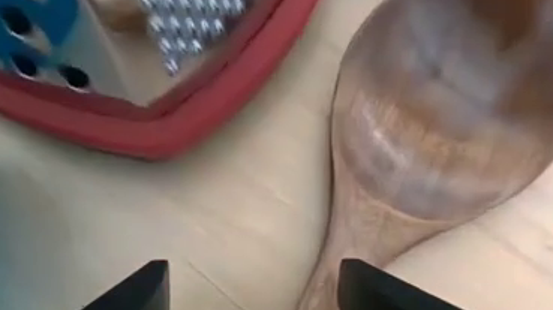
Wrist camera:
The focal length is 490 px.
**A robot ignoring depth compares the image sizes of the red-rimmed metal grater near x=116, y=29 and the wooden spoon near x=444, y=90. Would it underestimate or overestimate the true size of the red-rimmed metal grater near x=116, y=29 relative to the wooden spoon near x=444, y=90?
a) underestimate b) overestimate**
b)

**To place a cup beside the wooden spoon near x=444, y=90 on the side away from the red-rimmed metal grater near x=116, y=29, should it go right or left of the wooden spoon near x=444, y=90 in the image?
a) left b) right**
b)

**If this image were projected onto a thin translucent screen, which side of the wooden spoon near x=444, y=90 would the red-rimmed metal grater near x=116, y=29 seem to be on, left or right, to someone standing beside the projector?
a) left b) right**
a)

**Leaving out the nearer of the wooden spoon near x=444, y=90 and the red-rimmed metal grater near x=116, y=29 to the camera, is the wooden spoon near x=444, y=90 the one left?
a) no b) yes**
b)

